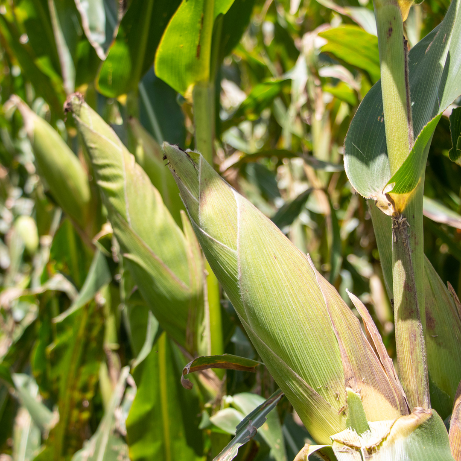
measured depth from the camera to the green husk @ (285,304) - 36.2 centimetres
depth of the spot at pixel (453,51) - 37.5 centimetres
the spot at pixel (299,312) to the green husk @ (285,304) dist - 1.0 centimetres
